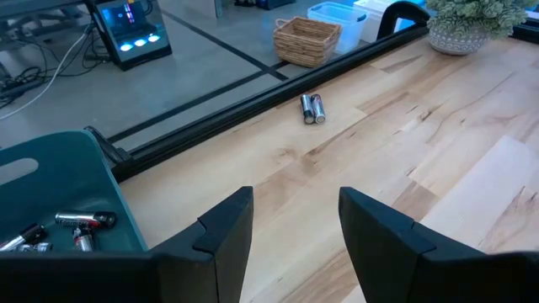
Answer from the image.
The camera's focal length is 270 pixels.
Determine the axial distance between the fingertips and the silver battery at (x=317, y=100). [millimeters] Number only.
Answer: 273
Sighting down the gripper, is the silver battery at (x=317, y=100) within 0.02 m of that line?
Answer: no
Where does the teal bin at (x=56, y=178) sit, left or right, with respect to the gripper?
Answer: left
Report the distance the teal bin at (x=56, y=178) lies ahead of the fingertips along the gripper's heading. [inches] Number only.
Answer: 4.7
